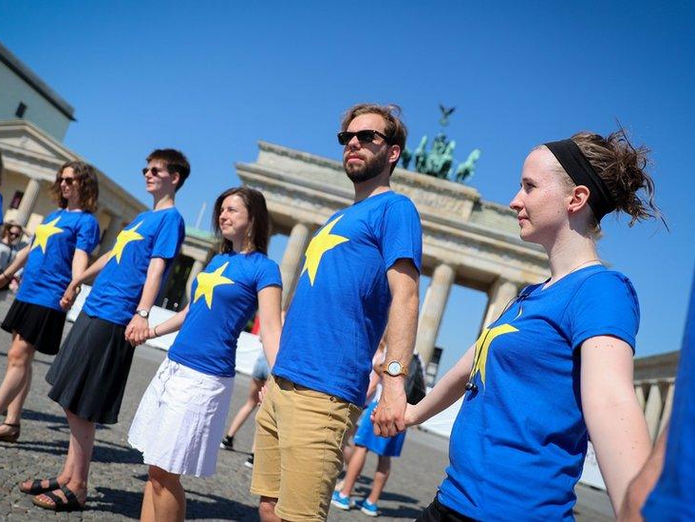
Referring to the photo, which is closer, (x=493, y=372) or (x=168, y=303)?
(x=493, y=372)

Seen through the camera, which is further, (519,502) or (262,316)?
(262,316)

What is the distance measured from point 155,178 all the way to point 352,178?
1.83 metres

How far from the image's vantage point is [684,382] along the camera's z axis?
2.62 ft

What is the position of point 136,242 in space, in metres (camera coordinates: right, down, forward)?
(-1.38, -0.12, 4.16)

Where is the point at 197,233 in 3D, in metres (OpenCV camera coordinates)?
(-12.99, -2.38, 55.13)

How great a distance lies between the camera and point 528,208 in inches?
76.1

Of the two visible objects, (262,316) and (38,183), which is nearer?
(262,316)

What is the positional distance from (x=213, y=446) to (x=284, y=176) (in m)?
32.7

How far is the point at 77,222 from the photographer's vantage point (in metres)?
5.15

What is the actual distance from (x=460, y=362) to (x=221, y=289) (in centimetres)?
175

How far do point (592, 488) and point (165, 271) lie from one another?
15.0m

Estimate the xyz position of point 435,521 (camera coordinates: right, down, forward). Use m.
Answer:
(0.24, 0.73, 1.79)

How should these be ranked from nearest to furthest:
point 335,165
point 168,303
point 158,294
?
point 158,294, point 335,165, point 168,303

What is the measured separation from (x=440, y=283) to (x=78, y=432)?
106 feet

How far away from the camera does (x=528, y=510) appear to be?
1.59m

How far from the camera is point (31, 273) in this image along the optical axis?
5.06 metres

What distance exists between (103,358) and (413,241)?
7.32ft

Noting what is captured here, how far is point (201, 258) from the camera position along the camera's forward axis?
44345 mm

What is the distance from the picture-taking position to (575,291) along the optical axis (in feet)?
5.39

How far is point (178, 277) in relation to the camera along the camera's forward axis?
172 ft

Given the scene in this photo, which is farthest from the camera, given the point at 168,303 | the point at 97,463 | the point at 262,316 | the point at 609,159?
the point at 168,303

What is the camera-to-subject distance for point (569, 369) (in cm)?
161
